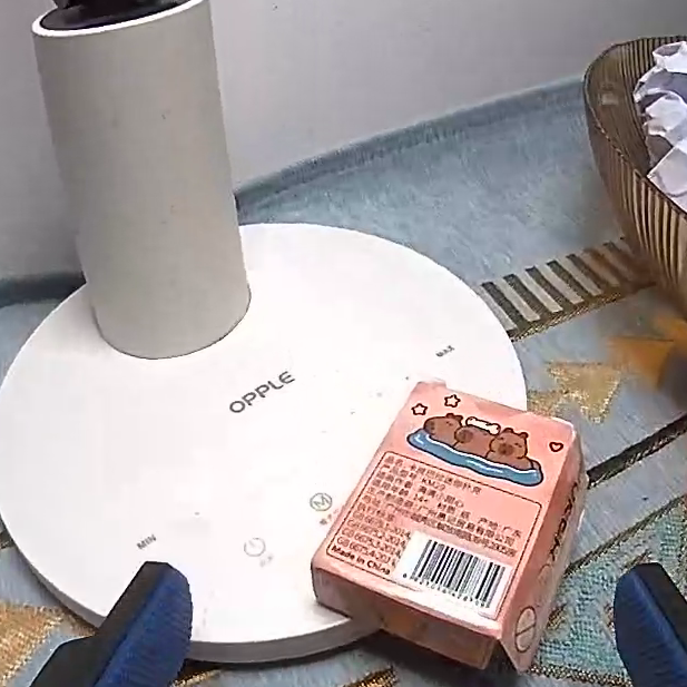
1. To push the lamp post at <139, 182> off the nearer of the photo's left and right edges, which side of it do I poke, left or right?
right
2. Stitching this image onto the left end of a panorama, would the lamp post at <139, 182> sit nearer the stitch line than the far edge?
no
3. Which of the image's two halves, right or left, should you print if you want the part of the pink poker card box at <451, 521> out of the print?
left
